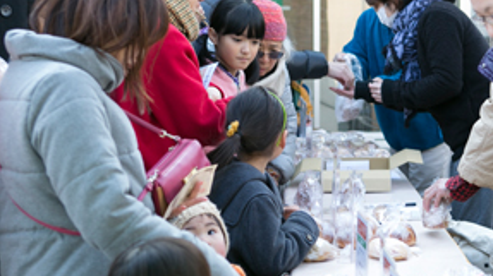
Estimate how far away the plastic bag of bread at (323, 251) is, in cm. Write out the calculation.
Endpoints: (307, 254), (337, 254)
Physical size ≈ 11.2 cm
Size in the image = 337 - 307 = 30 px
Focal length ≈ 790 px
Depth = focal length × physical size / size in the image = 790 × 11.2 / 30 = 294.9 cm
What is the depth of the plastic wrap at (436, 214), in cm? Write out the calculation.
Endpoints: (422, 215), (450, 215)
Physical size ≈ 11.4 cm
Size in the image = 450 - 422 = 28 px
Depth = focal length × physical size / size in the image = 790 × 11.4 / 28 = 321.6 cm
